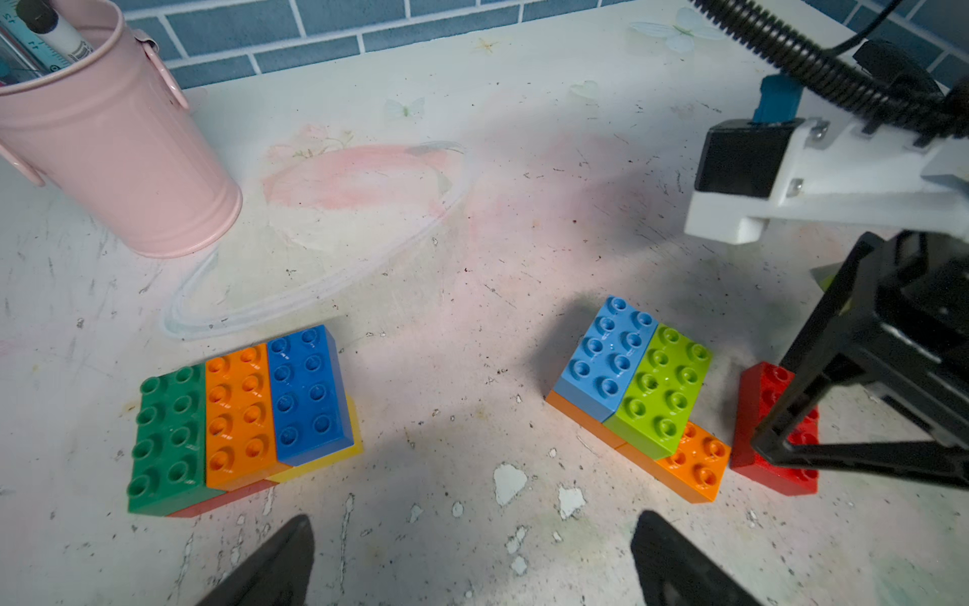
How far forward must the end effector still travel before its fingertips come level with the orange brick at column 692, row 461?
68 millimeters
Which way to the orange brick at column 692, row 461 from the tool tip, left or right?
right
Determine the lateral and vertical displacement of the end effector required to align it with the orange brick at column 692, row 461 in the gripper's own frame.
117 millimeters right; 55 millimeters down
